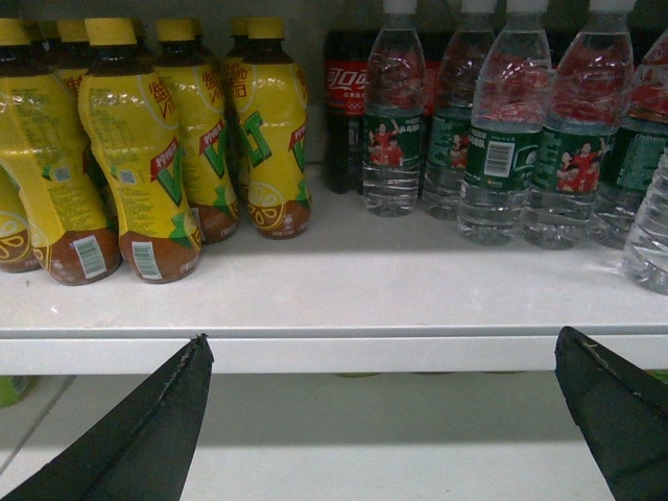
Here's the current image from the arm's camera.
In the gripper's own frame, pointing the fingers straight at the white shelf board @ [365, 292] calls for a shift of 1.2 centimeters to the right and 13.7 centimeters down.
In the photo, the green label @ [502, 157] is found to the right of the gripper.
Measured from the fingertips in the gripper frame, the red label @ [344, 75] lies 0.3 centimeters to the left, 1.0 centimeters up and 42.8 centimeters forward.
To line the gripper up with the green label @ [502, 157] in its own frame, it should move 13.7 centimeters to the right and 4.1 centimeters down.
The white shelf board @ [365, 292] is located 25.9 centimeters from the end effector's fingertips.
